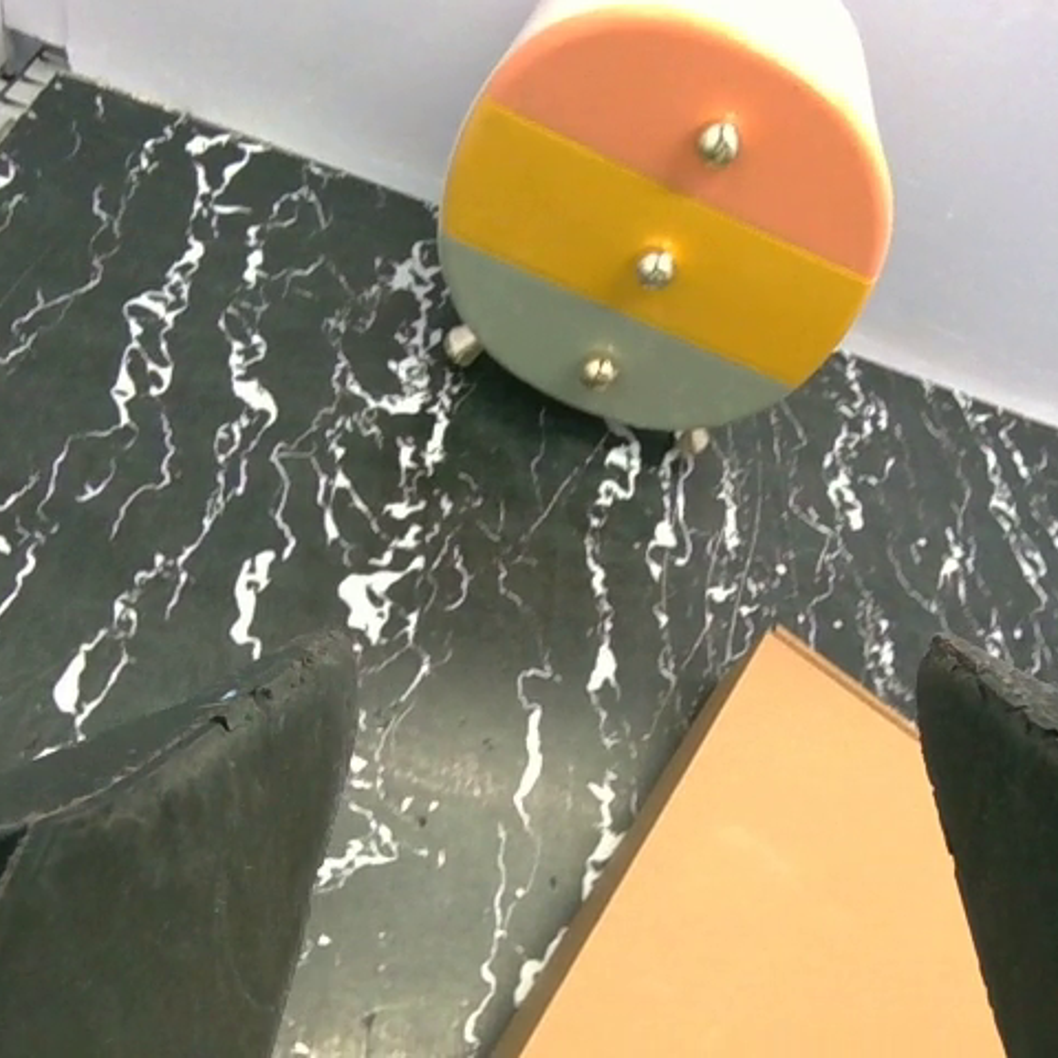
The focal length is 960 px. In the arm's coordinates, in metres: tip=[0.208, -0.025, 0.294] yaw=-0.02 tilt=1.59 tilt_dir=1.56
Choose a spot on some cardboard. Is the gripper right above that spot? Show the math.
Cardboard: at (768, 937)
Spot straight below the gripper: (325, 1049)
Gap right in the picture ≈ 0.153 m
Gap up in the picture ≈ 0.041 m
Picture right, in the arm's axes = (cos(yaw), sin(yaw)) = (cos(-0.02), sin(-0.02)) = (1.000, -0.020)
Picture up, in the arm's axes = (-sin(yaw), cos(yaw)) = (0.020, 1.000)
Move = gap right × picture right + gap up × picture up = 0.153 × (1.000, -0.020) + 0.041 × (0.020, 1.000) = (0.154, 0.038) m
Goal = tip + move = (0.208, -0.025) + (0.154, 0.038) = (0.362, 0.013) m
Length of the move = √(0.154² + 0.038²) = 0.159 m
Lined up (within 0.02 m)? 0.159 ≥ 0.02, so no
